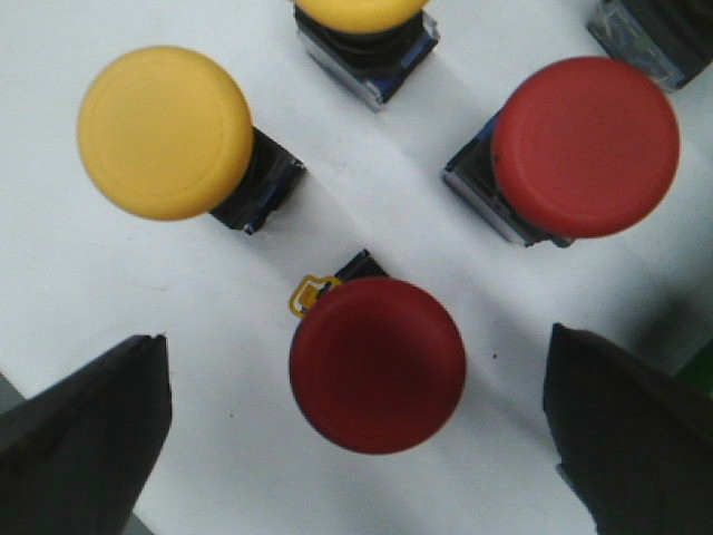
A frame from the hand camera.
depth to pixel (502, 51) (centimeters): 19
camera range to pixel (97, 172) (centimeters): 12
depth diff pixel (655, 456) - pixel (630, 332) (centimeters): -11
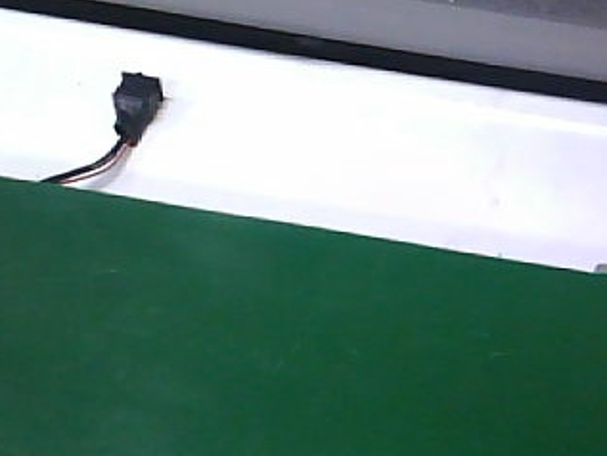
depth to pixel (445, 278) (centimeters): 35
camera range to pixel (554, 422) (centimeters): 32
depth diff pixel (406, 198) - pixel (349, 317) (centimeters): 13
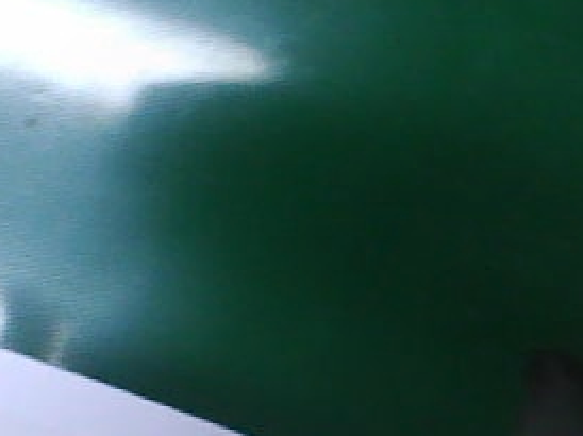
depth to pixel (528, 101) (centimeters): 20
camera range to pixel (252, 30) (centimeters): 20
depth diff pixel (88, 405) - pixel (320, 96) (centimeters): 7
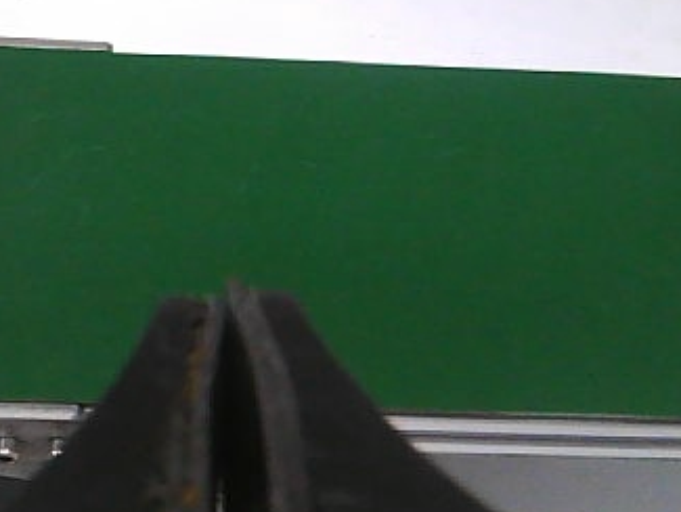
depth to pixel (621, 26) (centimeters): 55
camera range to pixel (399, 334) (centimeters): 33
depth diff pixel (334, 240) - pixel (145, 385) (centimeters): 25
